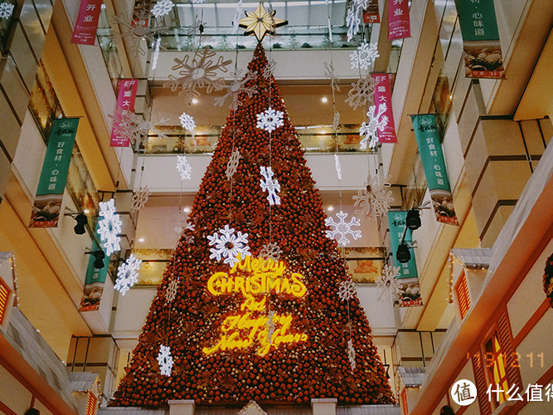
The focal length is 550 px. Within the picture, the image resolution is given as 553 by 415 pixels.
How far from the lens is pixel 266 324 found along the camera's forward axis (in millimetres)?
8627

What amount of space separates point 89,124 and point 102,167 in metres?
1.33

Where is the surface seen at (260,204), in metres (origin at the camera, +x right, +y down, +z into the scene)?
(-0.28, -0.05, 9.74)

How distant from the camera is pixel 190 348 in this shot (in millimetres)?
8785

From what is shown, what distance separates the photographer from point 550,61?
5.89m

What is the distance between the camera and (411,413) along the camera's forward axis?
717 cm

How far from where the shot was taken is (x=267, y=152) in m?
10.3

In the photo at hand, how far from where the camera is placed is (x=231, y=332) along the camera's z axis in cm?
872

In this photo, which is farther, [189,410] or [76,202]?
[76,202]

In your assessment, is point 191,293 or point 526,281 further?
point 191,293

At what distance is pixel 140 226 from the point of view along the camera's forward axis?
14656mm

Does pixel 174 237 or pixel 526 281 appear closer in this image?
pixel 526 281

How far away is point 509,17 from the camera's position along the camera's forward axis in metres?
5.96

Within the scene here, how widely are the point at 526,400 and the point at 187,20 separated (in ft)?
44.7

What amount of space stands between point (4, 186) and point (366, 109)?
8.91 metres

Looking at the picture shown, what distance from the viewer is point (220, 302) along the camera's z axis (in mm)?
9117

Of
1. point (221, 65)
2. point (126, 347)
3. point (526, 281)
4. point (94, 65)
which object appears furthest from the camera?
point (126, 347)

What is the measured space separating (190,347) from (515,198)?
540 cm

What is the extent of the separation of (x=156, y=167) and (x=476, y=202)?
359 inches

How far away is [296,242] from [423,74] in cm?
386

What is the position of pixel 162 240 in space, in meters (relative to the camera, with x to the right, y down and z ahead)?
(-3.08, 0.89, 14.91)

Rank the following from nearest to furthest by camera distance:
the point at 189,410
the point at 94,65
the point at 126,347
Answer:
the point at 189,410 < the point at 94,65 < the point at 126,347

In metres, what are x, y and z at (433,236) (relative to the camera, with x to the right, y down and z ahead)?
(2.78, 0.52, 9.71)
